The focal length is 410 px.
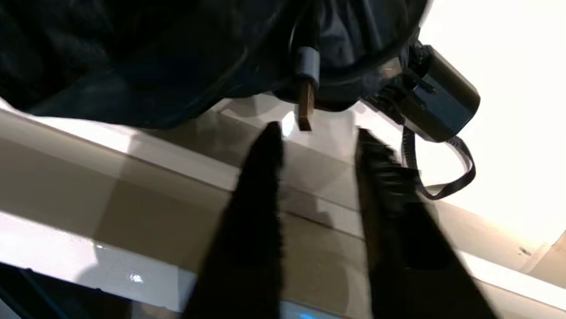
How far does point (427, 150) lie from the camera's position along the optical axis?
0.26 meters

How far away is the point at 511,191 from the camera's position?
270 millimetres

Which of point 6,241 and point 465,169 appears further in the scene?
point 465,169

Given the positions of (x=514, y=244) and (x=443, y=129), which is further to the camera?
(x=514, y=244)

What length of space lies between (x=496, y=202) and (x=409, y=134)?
8.3cm

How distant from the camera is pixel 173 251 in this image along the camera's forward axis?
139 millimetres

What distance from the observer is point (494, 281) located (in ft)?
0.72

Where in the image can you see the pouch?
[127, 14]

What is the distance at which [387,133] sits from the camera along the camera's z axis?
9.83 inches

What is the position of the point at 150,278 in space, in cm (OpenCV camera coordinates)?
(-4.4, 3.9, 13.4)

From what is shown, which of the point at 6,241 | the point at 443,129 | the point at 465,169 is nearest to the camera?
the point at 6,241

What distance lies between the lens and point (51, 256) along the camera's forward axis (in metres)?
0.13

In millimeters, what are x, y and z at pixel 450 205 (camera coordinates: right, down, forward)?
(111, 31, 271)

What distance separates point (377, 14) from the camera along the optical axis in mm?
150

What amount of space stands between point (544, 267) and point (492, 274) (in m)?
0.06

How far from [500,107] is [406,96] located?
7.9 cm

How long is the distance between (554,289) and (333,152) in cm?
14.5

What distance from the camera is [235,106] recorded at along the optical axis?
0.747 ft
